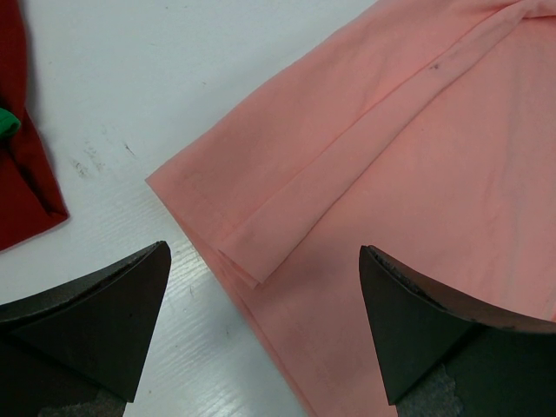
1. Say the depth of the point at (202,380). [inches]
about 9.5 inches
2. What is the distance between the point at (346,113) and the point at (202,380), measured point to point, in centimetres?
about 22.8 centimetres
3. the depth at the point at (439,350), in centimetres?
about 7.7 centimetres
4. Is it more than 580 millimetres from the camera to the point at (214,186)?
nope
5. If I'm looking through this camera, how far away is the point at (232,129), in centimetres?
about 26.3 centimetres
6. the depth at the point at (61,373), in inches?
about 3.0 inches
